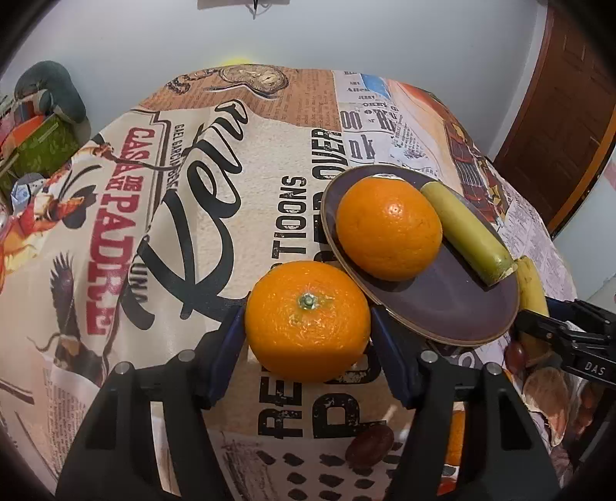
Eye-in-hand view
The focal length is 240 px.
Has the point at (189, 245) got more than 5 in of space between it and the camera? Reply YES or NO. YES
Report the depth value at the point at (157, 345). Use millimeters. 107 mm
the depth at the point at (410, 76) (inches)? 39.9 in
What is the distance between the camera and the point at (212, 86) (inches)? 11.1 in
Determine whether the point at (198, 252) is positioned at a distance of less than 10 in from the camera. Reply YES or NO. YES
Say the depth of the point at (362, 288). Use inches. 4.9 in
